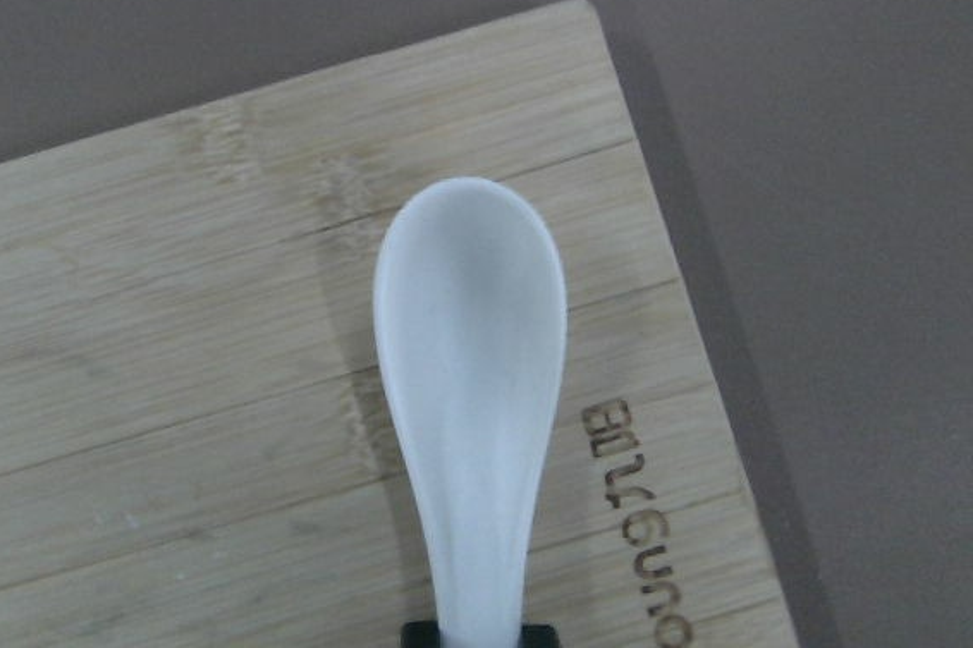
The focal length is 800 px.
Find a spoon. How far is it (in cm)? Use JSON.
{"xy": [470, 320], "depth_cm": 15.6}
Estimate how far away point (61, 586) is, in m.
0.16
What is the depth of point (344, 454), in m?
0.16
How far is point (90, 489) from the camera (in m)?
0.16
